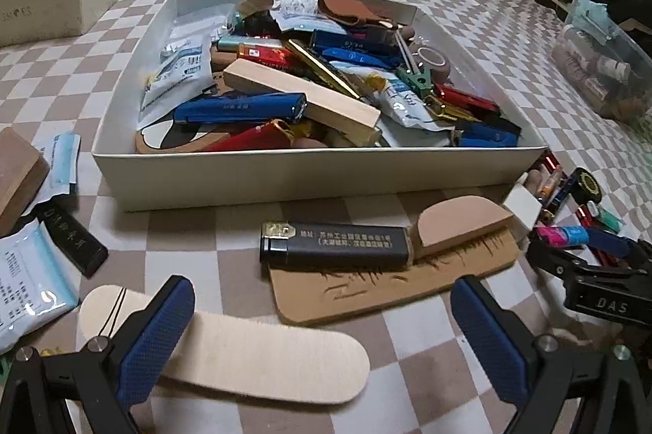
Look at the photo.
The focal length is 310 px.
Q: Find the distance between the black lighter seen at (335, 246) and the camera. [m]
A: Depth: 0.149 m.
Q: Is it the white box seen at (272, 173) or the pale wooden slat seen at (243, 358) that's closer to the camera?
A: The closer one is the pale wooden slat.
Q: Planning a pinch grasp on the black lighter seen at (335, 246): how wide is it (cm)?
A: 2.4 cm or so.
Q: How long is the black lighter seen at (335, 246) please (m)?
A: Looks like 0.079 m.
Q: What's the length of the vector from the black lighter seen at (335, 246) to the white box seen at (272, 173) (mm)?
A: Just about 48 mm.
